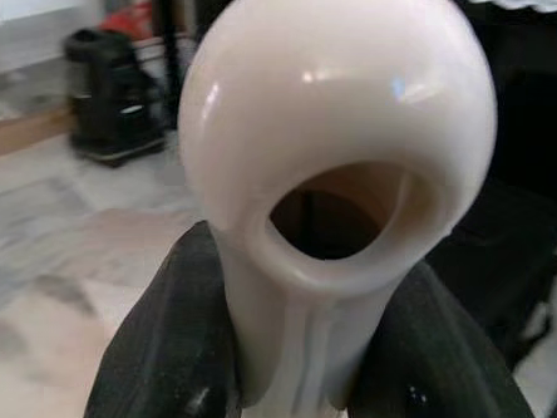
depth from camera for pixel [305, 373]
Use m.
0.068
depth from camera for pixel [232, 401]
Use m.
0.062
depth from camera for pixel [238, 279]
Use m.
0.060
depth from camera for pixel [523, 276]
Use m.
0.924
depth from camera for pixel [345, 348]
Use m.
0.066
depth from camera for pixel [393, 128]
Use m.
0.057
